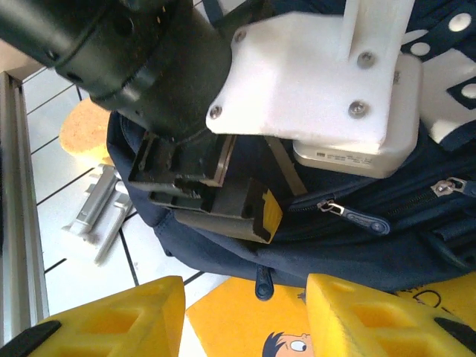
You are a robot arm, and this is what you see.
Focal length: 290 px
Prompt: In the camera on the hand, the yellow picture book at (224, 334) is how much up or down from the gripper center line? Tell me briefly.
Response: Nudge it 13.1 cm down.

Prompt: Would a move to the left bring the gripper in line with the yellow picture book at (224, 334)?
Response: yes

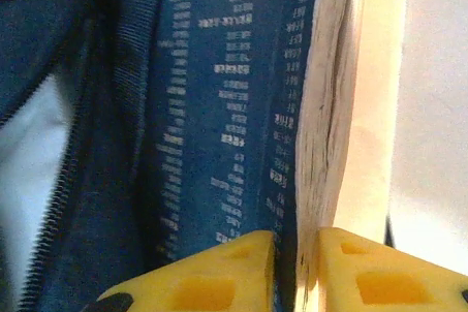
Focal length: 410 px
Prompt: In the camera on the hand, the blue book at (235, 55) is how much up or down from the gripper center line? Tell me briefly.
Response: Nudge it 2.8 cm up.

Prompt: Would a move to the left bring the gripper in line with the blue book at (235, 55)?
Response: yes

